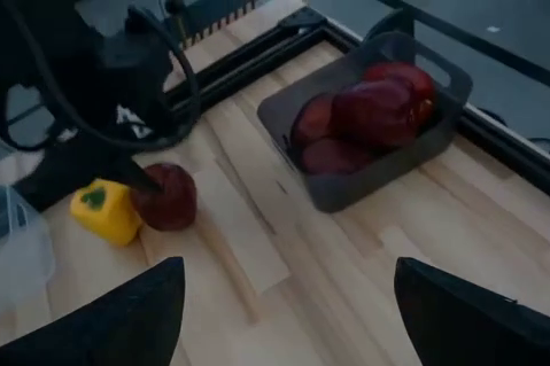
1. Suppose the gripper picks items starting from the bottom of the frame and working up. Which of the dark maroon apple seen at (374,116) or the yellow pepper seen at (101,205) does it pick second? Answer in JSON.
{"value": "the dark maroon apple"}
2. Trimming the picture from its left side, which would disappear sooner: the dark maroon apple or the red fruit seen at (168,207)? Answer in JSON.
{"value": "the red fruit"}
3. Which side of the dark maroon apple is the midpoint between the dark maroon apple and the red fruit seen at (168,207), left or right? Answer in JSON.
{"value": "left"}
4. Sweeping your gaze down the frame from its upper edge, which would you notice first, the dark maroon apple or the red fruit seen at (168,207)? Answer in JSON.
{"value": "the dark maroon apple"}
